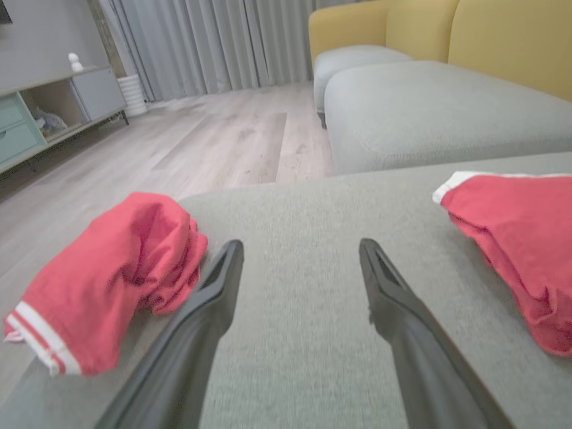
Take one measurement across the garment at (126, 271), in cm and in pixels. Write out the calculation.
Physical size ≈ 16.0 cm
Endpoints: (38, 356), (188, 214)
Size in pixels = √((188 − 38)² + (356 − 214)²) = 207 px
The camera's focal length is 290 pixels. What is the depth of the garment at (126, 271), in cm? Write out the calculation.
Depth = focal length × physical size / size in pixels = 290 × 16.0 / 207 = 22.4 cm
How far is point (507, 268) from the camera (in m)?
0.20
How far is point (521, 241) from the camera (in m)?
0.20
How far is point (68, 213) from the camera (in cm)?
129.6
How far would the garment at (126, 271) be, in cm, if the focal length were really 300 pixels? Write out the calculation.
Depth = focal length × physical size / size in pixels = 300 × 16.0 / 207 = 23.2 cm
